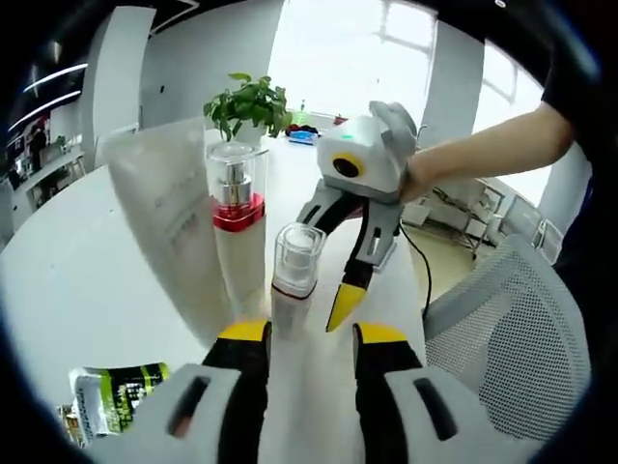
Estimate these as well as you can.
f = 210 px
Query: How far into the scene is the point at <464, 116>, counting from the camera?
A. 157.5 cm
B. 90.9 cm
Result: A.
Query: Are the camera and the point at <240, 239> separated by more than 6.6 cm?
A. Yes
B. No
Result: A.
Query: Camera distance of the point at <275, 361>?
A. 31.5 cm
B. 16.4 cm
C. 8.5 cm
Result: B.
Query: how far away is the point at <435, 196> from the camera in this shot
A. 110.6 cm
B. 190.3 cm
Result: B.
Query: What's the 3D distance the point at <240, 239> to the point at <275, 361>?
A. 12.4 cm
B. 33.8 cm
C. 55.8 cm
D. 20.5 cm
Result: A.
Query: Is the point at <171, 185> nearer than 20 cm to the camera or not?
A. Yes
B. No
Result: A.
